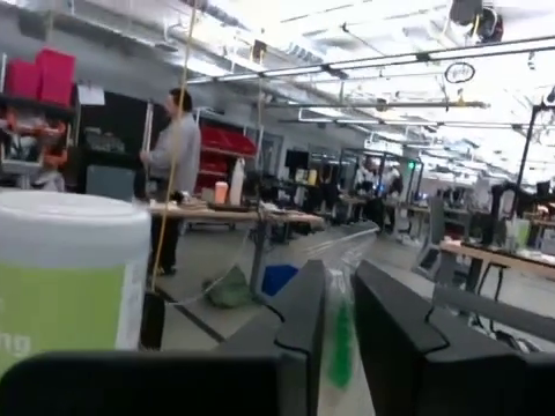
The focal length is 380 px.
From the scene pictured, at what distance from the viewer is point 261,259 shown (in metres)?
3.207

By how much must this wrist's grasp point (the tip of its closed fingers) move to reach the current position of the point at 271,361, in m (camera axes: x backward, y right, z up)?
(0.073, -0.018, 0.005)

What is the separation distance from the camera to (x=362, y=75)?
5194mm

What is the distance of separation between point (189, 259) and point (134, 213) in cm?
378.0

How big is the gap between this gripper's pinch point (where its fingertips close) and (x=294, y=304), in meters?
0.036

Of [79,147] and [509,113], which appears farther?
[509,113]

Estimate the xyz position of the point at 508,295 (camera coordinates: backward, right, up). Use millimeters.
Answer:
(-2852, 1837, -695)

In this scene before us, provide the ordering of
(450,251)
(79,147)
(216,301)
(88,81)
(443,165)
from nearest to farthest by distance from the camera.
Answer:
(79,147) → (450,251) → (216,301) → (88,81) → (443,165)

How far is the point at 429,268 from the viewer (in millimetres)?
3047

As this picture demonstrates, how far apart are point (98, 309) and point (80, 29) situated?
5229 mm

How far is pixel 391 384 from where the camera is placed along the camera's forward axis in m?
0.072

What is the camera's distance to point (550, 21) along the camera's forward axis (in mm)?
3702

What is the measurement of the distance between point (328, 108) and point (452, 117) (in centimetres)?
170.4

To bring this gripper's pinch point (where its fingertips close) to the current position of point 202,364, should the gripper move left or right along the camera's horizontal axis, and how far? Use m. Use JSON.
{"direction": "left", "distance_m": 0.025}

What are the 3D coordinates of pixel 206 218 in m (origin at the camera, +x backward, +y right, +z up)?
(-2.331, -0.430, -0.068)

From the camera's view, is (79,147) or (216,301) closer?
(79,147)

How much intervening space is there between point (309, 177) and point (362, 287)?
17.091ft

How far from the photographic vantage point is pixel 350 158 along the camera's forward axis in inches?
213.43

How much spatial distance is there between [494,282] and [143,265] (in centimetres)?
302.0

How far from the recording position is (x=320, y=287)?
0.279 ft

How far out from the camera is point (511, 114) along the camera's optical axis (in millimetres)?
4653

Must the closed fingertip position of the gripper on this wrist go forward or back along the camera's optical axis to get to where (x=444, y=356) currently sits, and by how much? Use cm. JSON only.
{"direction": "back", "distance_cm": 5.4}

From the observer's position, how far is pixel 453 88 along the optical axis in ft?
15.959

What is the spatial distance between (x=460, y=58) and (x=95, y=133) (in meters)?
4.507

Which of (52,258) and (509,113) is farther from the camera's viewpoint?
(509,113)

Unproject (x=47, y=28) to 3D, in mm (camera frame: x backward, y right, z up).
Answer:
(-4320, -2546, 2001)

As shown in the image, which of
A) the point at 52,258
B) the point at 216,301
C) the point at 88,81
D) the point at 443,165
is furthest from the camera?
the point at 443,165
